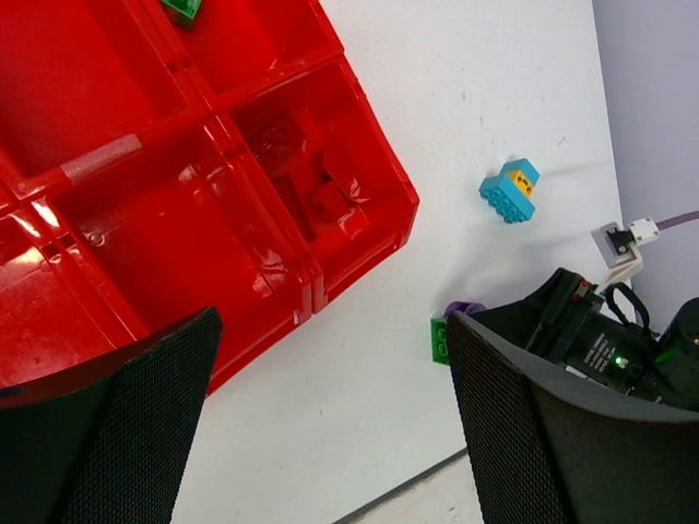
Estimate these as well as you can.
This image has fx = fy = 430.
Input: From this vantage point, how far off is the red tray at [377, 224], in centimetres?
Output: about 41.9 centimetres
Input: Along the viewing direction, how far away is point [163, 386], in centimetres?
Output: about 10.6 centimetres
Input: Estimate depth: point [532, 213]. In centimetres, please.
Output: about 50.4 centimetres
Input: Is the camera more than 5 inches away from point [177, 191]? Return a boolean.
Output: true
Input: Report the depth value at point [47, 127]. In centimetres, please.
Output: about 30.0 centimetres
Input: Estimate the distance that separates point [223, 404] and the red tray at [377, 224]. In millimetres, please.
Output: about 216 millimetres
